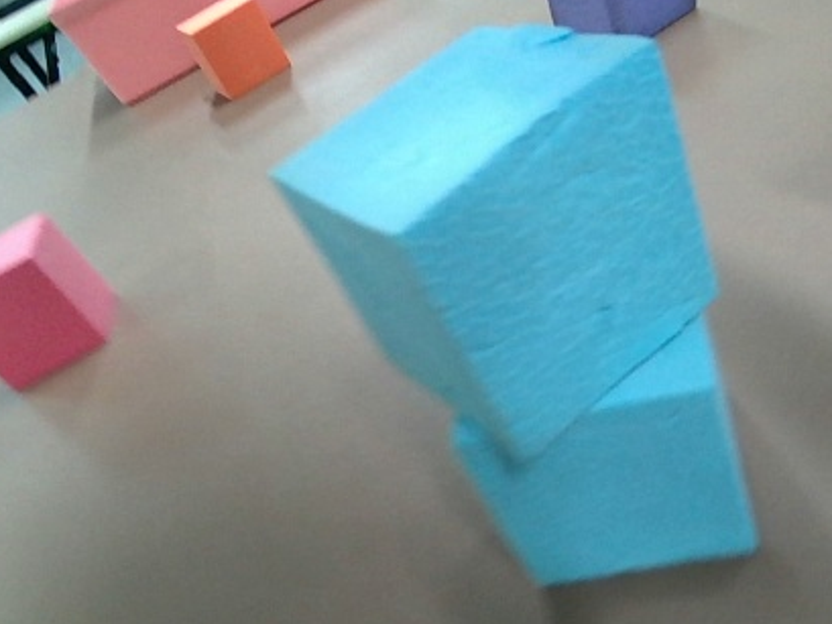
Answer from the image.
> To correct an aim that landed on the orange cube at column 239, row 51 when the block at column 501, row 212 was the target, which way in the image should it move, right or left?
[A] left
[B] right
B
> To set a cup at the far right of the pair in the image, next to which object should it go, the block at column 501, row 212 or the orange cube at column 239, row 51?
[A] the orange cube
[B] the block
B
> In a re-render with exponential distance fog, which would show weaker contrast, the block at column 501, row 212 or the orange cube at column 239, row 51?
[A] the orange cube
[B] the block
A
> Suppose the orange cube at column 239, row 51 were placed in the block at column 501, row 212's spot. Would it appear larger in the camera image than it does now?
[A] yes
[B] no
A
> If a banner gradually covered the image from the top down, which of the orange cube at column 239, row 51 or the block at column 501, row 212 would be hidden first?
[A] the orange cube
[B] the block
A
